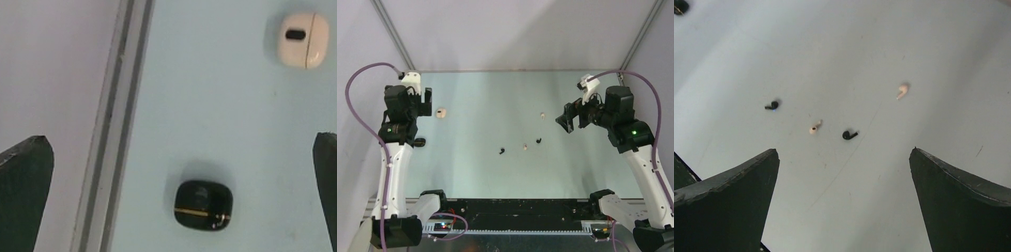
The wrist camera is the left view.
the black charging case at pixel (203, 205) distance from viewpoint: 418 mm
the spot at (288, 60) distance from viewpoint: 420 mm
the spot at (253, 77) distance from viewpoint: 446 mm
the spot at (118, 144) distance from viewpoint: 486 mm
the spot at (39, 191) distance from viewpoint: 143 mm
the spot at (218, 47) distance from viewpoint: 465 mm
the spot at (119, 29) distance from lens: 536 mm
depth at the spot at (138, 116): 481 mm
